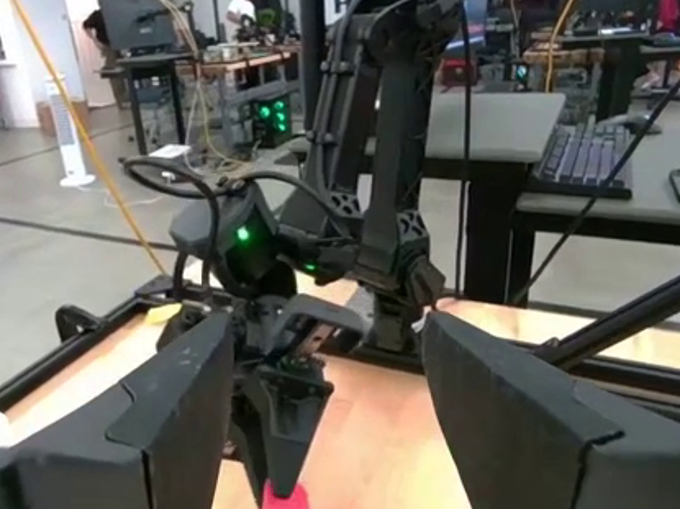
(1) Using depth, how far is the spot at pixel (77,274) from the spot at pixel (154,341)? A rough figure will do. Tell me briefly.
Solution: roughly 2.40 m
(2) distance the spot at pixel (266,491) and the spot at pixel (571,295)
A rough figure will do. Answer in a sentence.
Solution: I get 2.36 m.
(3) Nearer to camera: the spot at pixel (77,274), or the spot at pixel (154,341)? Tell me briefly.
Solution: the spot at pixel (154,341)
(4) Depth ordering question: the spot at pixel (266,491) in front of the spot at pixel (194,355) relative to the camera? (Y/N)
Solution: N
